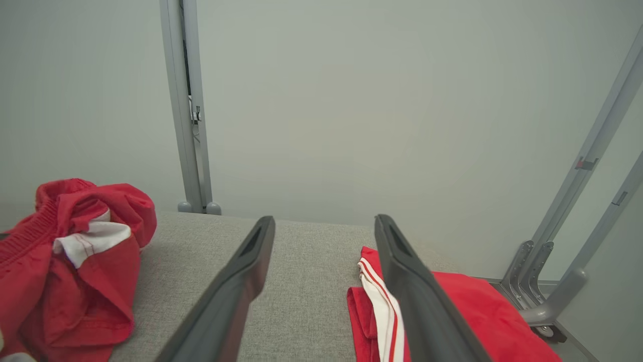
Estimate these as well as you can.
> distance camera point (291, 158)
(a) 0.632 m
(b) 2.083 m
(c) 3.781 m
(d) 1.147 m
(a)
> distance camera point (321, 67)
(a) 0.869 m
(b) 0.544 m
(b)
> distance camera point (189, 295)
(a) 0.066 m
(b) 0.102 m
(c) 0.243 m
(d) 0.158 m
(c)
